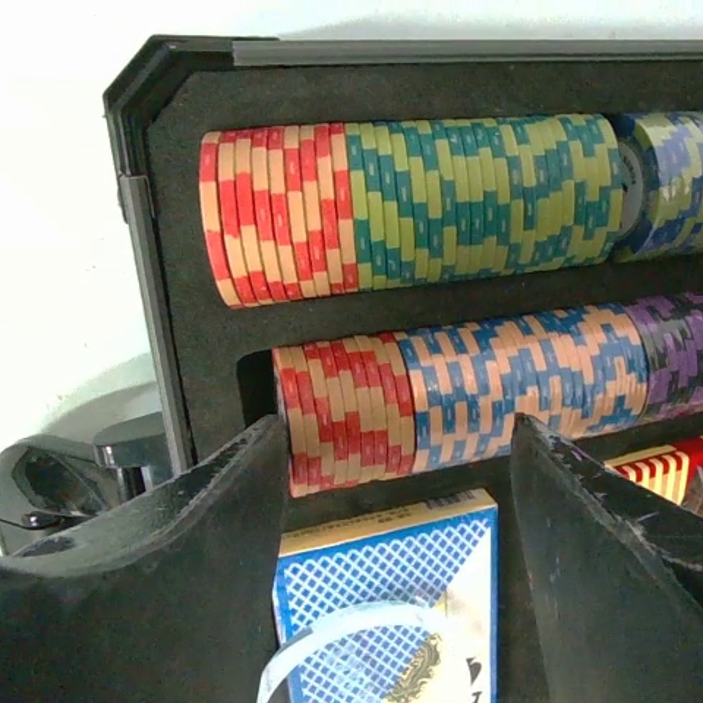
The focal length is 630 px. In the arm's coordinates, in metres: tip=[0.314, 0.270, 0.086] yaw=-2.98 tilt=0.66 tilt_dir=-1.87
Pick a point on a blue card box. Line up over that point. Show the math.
Blue card box: pixel (390, 579)
Spot straight below the gripper: (393, 420)
Offset right in the picture ≈ 0.002 m
Offset up in the picture ≈ -0.051 m
Picture right, in the arm's axes = (cos(yaw), sin(yaw)) = (cos(-2.98), sin(-2.98)) = (-0.987, -0.161)
Picture up, in the arm's axes = (-sin(yaw), cos(yaw)) = (0.161, -0.987)
Move = offset right * picture right + offset up * picture up = 0.002 * (-0.987, -0.161) + (-0.051) * (0.161, -0.987) = (-0.010, 0.050) m
Target = tip + move = (0.314, 0.270) + (-0.010, 0.050) = (0.304, 0.320) m
Length of the move = sqrt((-0.010)^2 + 0.050^2) = 0.051 m
Lined up before the move (within 0.02 m)? 0.051 >= 0.02, so no
